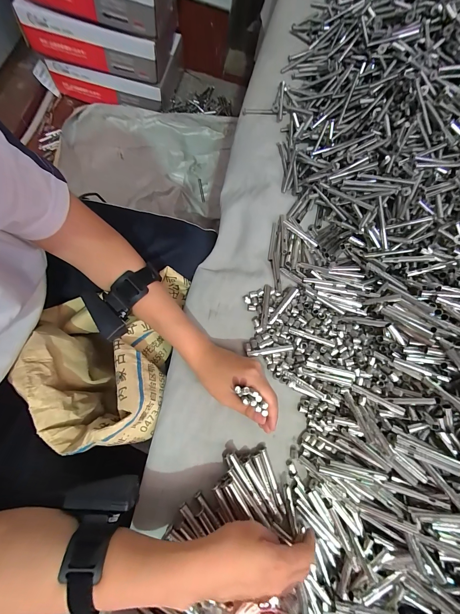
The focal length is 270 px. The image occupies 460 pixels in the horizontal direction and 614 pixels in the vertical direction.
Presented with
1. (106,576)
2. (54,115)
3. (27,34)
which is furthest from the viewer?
(54,115)

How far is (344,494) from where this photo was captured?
1.110 ft

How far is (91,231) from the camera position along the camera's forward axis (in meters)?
0.310

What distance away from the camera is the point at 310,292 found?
0.403 meters

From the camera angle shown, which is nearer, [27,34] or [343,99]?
[343,99]

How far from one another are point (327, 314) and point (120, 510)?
346 mm

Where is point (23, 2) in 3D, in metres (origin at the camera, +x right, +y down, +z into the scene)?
(-0.557, -0.819, 0.731)

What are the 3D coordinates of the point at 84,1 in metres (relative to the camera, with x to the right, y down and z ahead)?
(-0.368, -0.771, 0.685)

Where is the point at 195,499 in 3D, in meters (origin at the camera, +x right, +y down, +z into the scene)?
(-0.041, 0.232, 0.328)

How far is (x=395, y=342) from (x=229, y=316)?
0.229 metres

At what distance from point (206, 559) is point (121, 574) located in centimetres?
7.6

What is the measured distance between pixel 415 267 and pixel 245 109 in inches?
16.29

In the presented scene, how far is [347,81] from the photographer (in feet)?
1.633

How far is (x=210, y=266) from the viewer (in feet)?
1.378

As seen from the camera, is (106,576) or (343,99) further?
(343,99)

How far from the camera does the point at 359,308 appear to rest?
0.399m

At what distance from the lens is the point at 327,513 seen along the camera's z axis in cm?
34.0

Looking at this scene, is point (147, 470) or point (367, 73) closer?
point (147, 470)

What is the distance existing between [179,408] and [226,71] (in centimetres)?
128.0

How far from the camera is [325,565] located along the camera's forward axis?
1.105ft

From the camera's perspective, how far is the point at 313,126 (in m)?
0.508

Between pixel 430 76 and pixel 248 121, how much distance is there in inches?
11.36

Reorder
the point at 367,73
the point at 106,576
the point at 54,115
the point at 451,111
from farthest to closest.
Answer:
1. the point at 54,115
2. the point at 367,73
3. the point at 451,111
4. the point at 106,576
